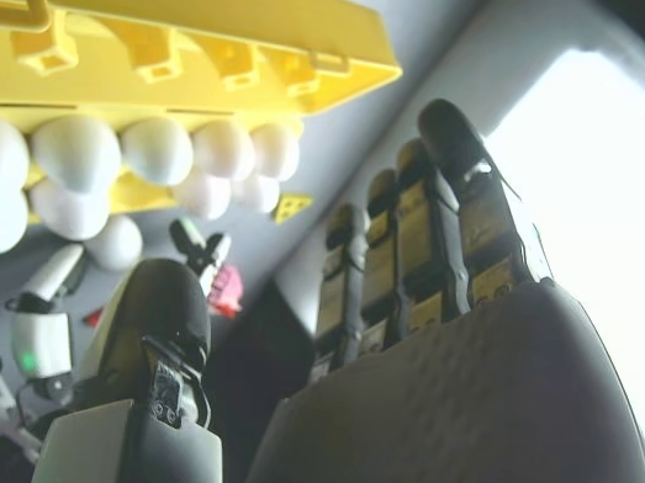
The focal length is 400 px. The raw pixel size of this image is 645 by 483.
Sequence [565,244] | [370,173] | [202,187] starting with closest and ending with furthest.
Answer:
1. [202,187]
2. [565,244]
3. [370,173]

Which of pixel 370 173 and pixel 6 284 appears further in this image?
pixel 370 173

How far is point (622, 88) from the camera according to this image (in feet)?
0.946

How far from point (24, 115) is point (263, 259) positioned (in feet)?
1.254

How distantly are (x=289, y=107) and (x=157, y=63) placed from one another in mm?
110

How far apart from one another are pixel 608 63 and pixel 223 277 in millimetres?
424

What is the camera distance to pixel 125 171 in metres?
0.266

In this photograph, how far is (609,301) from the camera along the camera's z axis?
0.344 meters

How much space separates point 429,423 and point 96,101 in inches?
7.80

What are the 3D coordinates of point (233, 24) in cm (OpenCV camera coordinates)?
(-3.4, -8.3, 16.2)

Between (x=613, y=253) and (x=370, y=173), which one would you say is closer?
(x=613, y=253)

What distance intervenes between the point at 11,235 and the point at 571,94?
38.5 cm

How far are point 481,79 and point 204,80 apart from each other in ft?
0.826

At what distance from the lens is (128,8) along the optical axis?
0.136 m

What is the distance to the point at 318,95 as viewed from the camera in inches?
10.73

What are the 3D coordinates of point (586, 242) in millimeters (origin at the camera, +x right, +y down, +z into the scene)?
(234, 0, 342)

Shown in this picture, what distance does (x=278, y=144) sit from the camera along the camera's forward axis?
0.281 meters

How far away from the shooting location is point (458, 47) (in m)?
0.370

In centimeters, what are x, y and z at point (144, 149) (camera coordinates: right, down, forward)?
(-9.4, -4.9, 22.4)

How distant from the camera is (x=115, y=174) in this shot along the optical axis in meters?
0.218

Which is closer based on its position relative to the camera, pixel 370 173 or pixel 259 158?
pixel 259 158

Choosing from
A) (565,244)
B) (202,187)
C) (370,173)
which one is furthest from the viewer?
(370,173)

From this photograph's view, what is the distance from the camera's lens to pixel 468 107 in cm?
37.4
